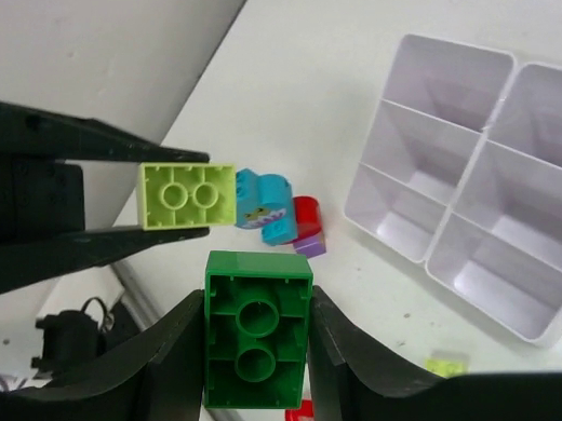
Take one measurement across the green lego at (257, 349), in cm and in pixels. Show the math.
Actual size ≈ 5.0 cm
Edge pixels: (256, 407), (259, 252)
Size in the image = √((259 - 256)² + (407 - 252)²) = 155 px
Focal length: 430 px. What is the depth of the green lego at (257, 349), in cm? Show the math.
Distance from the camera = focal length · actual size / size in the image = 430 · 5.0 / 155 = 13.9 cm
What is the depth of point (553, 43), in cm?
38.8
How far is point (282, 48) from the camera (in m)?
0.620
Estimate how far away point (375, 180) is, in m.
0.394
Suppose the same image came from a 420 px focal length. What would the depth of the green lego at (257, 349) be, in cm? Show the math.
Distance from the camera = focal length · actual size / size in the image = 420 · 5.0 / 155 = 13.5 cm
